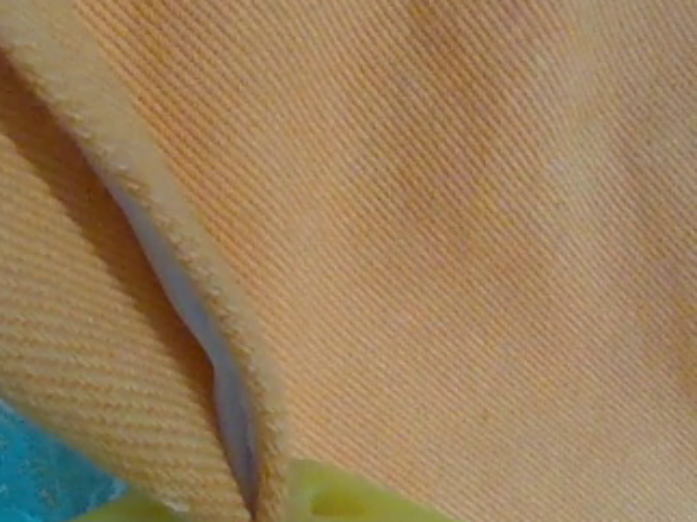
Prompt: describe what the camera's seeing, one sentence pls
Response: A close-up of orange-tan ribbed fabric with a slanted opening showing a greyish lining, with yellow-green pieces at the bottom edge and a bit of blue in the bottom left corner.

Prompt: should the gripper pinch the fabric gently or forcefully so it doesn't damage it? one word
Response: Gently

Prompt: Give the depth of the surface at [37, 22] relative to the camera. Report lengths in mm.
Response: 87 millimetres

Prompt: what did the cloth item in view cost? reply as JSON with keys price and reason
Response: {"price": null, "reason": "can't tell the price from a photo"}

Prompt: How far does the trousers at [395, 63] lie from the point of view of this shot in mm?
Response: 125 millimetres

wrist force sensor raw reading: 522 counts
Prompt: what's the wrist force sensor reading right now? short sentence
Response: The wrist force sensor reads 522 counts.

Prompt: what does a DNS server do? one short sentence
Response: It translates domain names into IP addresses.

